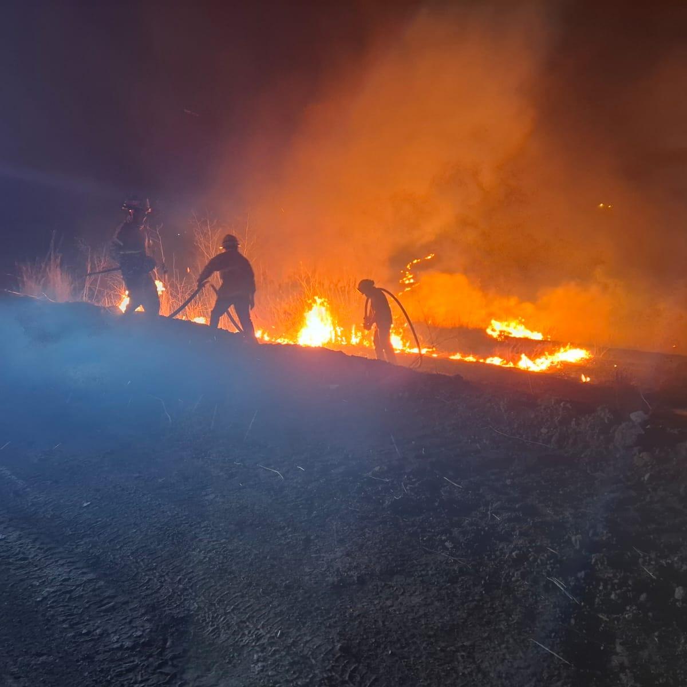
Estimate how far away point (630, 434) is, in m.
4.891
